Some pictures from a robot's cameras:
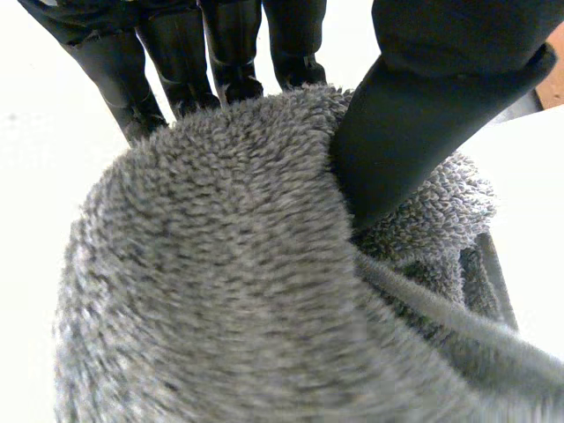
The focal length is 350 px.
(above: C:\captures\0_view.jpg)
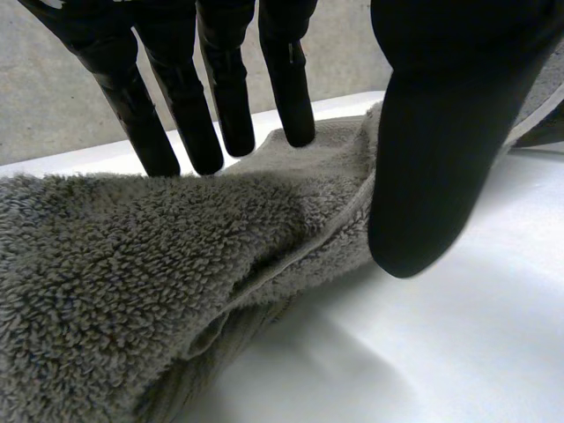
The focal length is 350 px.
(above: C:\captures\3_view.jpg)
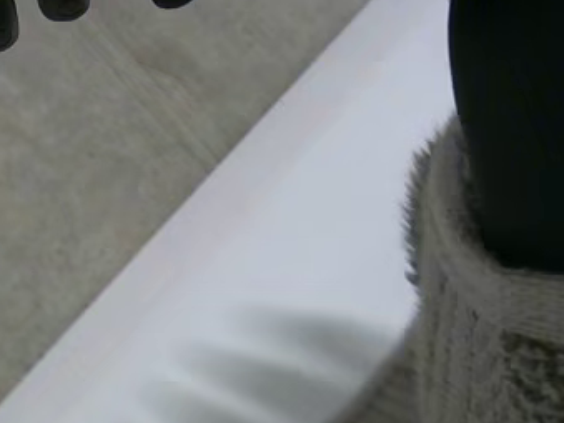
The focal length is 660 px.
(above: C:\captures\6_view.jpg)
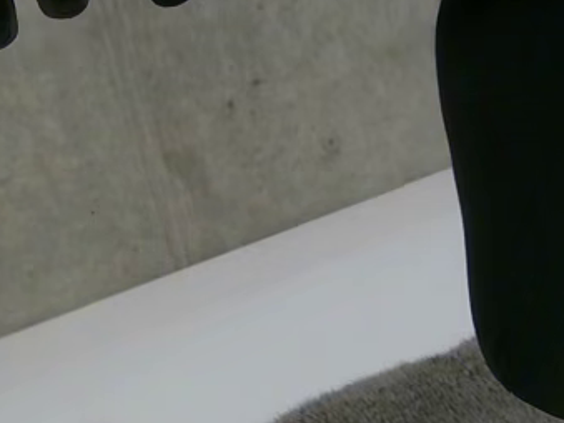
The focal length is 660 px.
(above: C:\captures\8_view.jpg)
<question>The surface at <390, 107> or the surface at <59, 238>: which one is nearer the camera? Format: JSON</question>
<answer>{"estimate": "surface at <59, 238>"}</answer>
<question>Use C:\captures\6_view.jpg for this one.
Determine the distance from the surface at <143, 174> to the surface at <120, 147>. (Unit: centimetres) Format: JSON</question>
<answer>{"estimate_cm": 3.1}</answer>
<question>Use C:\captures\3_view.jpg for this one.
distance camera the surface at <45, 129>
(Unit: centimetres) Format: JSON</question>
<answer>{"estimate_cm": 58.3}</answer>
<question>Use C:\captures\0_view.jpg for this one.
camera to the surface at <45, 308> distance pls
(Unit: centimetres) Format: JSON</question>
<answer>{"estimate_cm": 53.6}</answer>
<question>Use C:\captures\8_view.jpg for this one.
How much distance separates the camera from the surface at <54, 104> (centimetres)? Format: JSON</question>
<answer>{"estimate_cm": 61.6}</answer>
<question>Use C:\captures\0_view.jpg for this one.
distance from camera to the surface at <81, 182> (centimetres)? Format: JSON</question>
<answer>{"estimate_cm": 56.9}</answer>
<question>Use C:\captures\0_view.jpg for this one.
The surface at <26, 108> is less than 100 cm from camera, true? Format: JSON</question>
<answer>{"estimate": true}</answer>
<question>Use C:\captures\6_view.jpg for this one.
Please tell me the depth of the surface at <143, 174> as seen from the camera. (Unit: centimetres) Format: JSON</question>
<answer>{"estimate_cm": 56.6}</answer>
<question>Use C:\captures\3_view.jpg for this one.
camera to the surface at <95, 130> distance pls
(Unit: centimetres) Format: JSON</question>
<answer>{"estimate_cm": 62.5}</answer>
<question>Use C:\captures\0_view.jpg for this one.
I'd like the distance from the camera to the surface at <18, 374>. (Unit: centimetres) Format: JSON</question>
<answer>{"estimate_cm": 51.5}</answer>
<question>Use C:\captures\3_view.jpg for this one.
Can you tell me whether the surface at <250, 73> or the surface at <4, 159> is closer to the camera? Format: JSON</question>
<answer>{"estimate": "surface at <4, 159>"}</answer>
